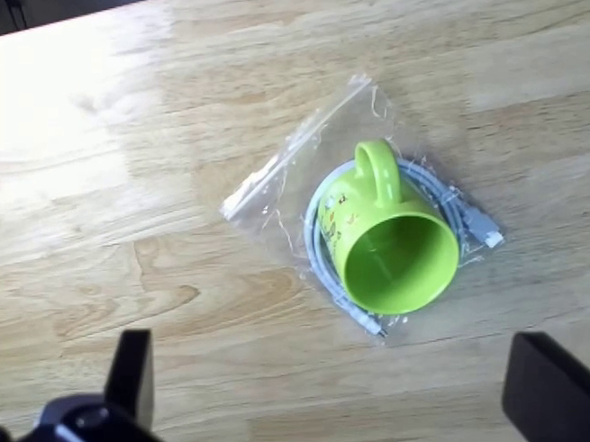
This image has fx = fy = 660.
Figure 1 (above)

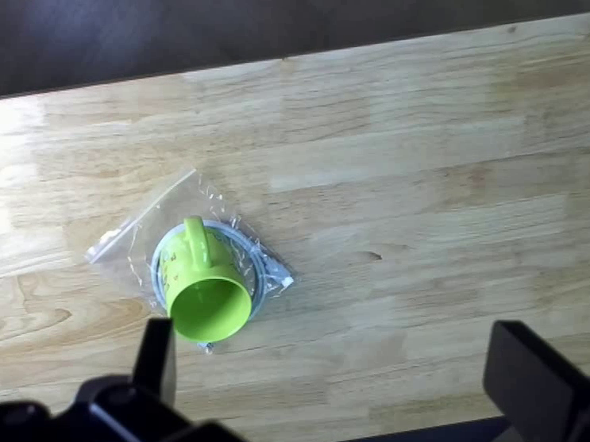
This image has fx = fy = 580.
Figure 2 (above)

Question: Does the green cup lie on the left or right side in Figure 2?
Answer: Left

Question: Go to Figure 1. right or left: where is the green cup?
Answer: Right

